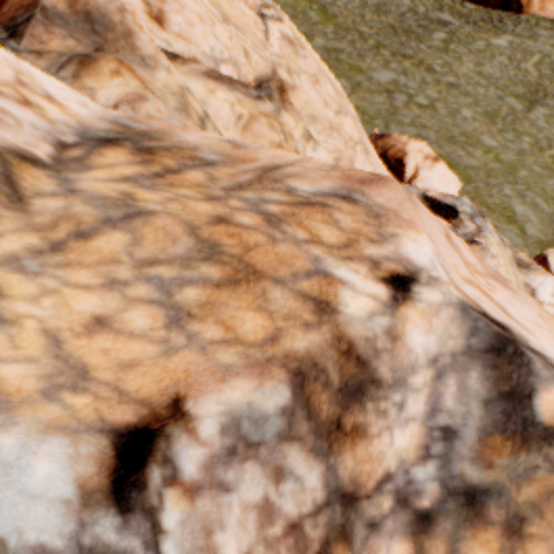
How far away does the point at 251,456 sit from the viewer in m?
3.15

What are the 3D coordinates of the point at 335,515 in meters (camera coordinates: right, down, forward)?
(0.32, 1.30, 3.45)

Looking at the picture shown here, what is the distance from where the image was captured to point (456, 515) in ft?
12.5

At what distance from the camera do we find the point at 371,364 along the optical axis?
12.0 feet

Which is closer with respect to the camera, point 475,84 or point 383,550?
point 383,550

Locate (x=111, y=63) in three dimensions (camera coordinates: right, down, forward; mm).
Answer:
(-2638, -3286, 11575)

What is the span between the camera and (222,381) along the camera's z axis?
3222 millimetres

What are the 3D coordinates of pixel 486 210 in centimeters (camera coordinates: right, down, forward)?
(630, -183, 2057)

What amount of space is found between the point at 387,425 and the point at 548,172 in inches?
922

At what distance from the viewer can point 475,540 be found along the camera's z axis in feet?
12.4

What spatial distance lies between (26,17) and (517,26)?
31.3m

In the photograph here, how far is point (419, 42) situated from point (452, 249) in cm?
2872

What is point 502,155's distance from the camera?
2449 centimetres

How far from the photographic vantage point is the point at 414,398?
3863 mm

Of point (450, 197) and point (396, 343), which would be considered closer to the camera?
point (396, 343)

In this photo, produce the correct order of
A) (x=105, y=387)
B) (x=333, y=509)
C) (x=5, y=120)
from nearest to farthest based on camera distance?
(x=105, y=387) → (x=333, y=509) → (x=5, y=120)

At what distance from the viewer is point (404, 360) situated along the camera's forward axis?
382cm

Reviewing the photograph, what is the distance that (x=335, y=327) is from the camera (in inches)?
144

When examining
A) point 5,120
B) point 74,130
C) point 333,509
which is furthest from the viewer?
point 74,130

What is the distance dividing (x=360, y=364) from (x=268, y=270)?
2.49 ft

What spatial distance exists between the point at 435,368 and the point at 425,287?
50 cm

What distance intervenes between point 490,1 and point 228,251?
1594 inches
